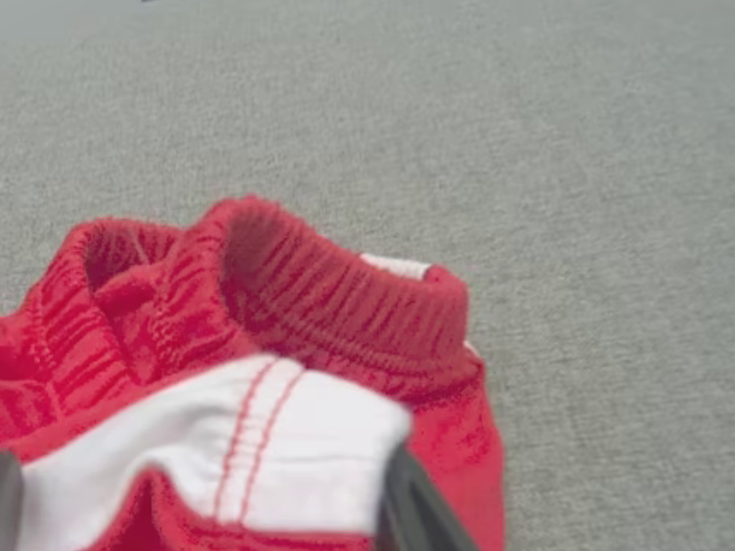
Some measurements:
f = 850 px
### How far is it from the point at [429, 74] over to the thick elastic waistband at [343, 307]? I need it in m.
The distance is about 0.149 m.

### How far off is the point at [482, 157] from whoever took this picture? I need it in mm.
Close to 236 mm.

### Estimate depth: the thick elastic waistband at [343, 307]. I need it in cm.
I'd say 14.1 cm.

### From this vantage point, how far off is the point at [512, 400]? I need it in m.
About 0.174 m from the camera.

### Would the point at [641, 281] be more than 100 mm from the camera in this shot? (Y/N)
Y

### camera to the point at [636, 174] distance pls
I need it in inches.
8.8 in.

